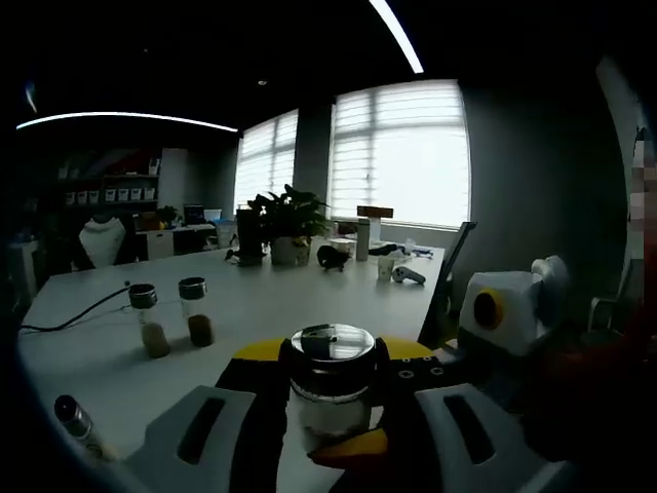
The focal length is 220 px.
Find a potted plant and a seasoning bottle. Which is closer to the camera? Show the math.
Potted plant: at (291, 216), depth ≈ 93.8 cm
Seasoning bottle: at (192, 290), depth ≈ 29.8 cm
Depths: 29.8 < 93.8
Answer: seasoning bottle
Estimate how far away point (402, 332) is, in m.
0.42
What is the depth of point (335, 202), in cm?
271.9
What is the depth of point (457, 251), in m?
0.79
